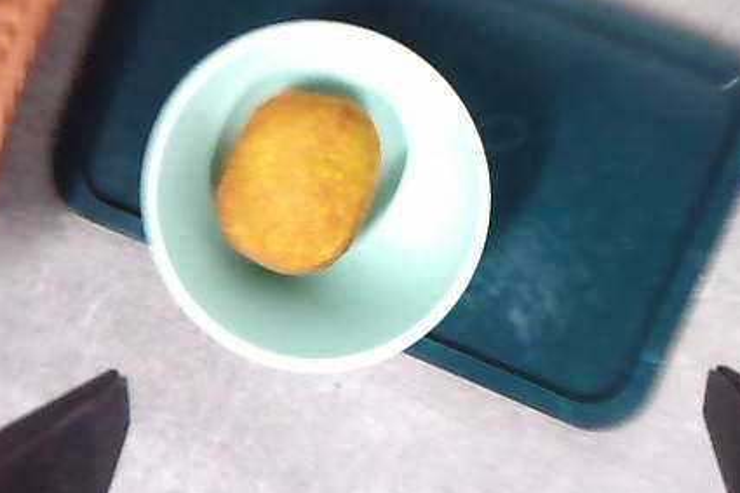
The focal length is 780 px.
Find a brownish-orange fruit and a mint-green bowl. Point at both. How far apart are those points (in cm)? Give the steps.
Brownish-orange fruit: at (295, 190), depth ≈ 28.0 cm
Mint-green bowl: at (350, 316), depth ≈ 29.4 cm
Gap in the image plane ≈ 5.0 cm
Depth gap = 29.4 - 28.0 = 1.4 cm
Total distance = sqrt(gap in the image plane^2 + depth gap^2) = sqrt(5.0^2 + 1.4^2) = 5.2 cm
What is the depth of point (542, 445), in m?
0.33
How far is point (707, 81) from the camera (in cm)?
31.3
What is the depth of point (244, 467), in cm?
33.7
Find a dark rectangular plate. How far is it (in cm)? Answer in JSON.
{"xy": [620, 121], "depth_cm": 31.6}
